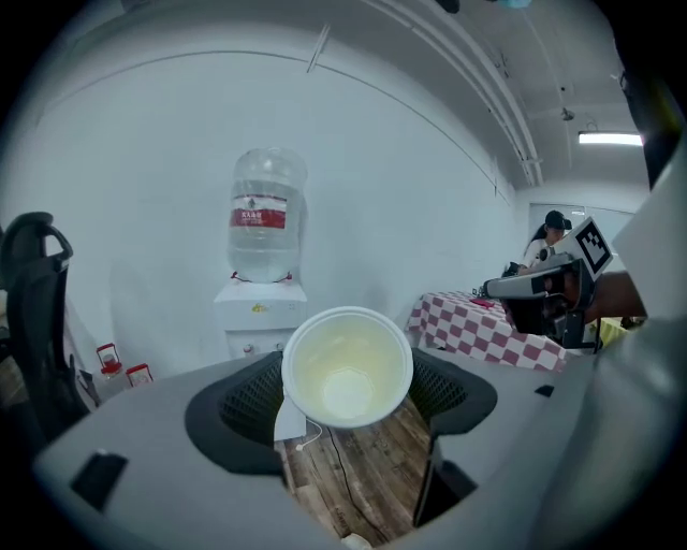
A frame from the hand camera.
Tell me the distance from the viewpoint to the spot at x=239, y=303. 42.1 centimeters
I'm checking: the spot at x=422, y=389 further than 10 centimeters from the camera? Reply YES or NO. NO
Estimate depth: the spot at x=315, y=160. 67.8 centimeters
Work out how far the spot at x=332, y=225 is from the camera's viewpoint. 78.1 centimeters
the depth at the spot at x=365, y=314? 9.4 centimeters
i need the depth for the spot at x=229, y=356 43.3 centimeters
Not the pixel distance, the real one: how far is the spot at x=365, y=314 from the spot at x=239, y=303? 45.9 centimeters
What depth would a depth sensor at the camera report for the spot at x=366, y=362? 9.1 centimeters
